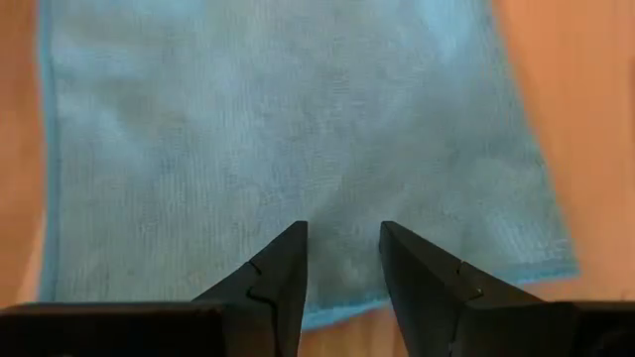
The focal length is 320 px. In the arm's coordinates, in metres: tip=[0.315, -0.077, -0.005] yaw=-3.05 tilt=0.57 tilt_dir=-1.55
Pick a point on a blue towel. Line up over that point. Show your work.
Blue towel: pixel (252, 115)
Going straight down, the gripper lands at: (348, 237)
Error right in the picture ≈ -0.035 m
Error up in the picture ≈ 0.045 m
Picture right, in the arm's axes = (cos(yaw), sin(yaw)) = (cos(-3.05), sin(-3.05)) = (-0.996, -0.091)
Picture up, in the arm's axes = (-sin(yaw), cos(yaw)) = (0.091, -0.996)
Move = error right × picture right + error up × picture up = -0.035 × (-0.996, -0.091) + 0.045 × (0.091, -0.996) = (0.039, -0.042) m
Goal = tip + move = (0.315, -0.077) + (0.039, -0.042) = (0.354, -0.119) m
Distance to move = √(0.039² + (-0.042)²) = 0.057 m
Lined up already (within 0.02 m)? 0.057 ≥ 0.02, so no
